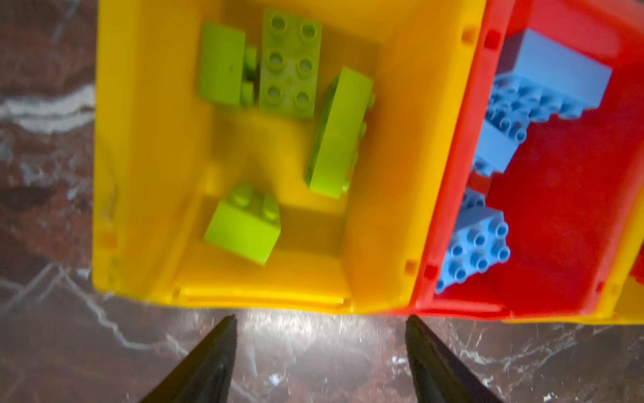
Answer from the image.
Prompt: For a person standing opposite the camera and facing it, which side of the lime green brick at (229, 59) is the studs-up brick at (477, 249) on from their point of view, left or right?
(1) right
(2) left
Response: 2

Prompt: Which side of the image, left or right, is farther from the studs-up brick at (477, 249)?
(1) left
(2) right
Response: 1

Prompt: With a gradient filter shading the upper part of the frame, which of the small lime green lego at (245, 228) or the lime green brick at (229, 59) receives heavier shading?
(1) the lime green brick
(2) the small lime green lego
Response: 1

